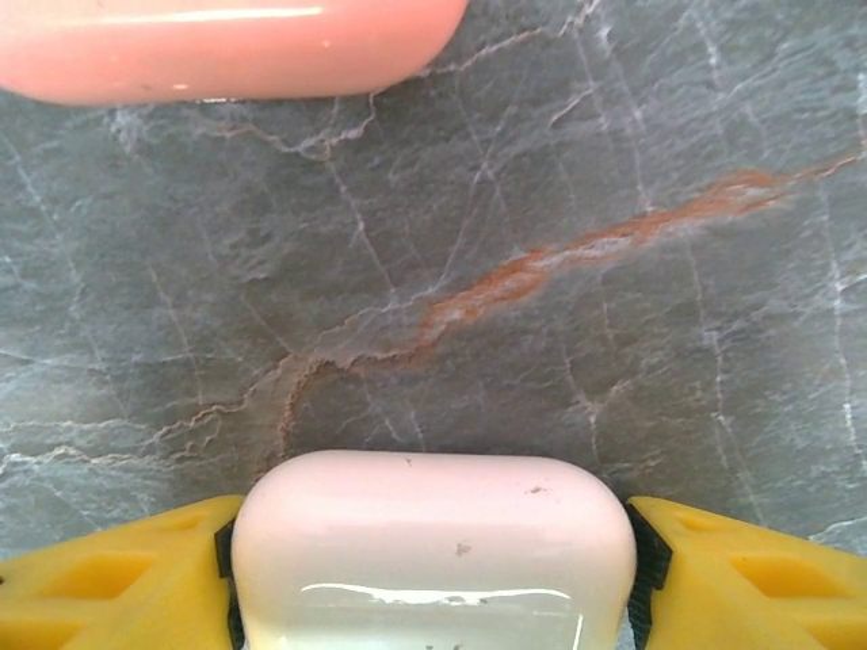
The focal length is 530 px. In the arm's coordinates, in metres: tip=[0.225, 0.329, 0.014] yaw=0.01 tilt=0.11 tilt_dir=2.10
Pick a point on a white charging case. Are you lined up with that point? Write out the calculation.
White charging case: at (431, 542)
Where the gripper would land: (441, 519)
Offset right in the image ~ 0.000 m
Offset up in the image ~ 0.013 m (measured in the arm's xy plane; from this camera angle, the point appears below the landing spot)
Image right, in the arm's axes = (cos(yaw), sin(yaw)) = (cos(0.01), sin(0.01)) = (1.000, 0.010)
Image up, in the arm's axes = (-sin(yaw), cos(yaw)) = (-0.010, 1.000)
Move = offset right * image right + offset up * image up = 0.000 * (1.000, 0.010) + 0.013 * (-0.010, 1.000) = (0.000, 0.013) m
Target = tip + move = (0.225, 0.329) + (0.000, 0.013) = (0.225, 0.342) m
Distance to move = sqrt(0.000**2 + 0.013**2) = 0.013 m
Lined up (within 0.02 m)? 0.013 < 0.02, so yes
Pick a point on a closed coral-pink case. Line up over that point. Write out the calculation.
Closed coral-pink case: at (230, 48)
Where the gripper would land: (441, 519)
Offset right in the image ~ -0.019 m
Offset up in the image ~ 0.072 m
Image right, in the arm's axes = (cos(yaw), sin(yaw)) = (cos(0.01), sin(0.01)) = (1.000, 0.010)
Image up, in the arm's axes = (-sin(yaw), cos(yaw)) = (-0.010, 1.000)
Move = offset right * image right + offset up * image up = -0.019 * (1.000, 0.010) + 0.072 * (-0.010, 1.000) = (-0.020, 0.072) m
Target = tip + move = (0.225, 0.329) + (-0.020, 0.072) = (0.205, 0.401) m
Distance to move = sqrt((-0.020)**2 + 0.072**2) = 0.075 m
Lined up already (within 0.02 m)? 0.075 >= 0.02, so no
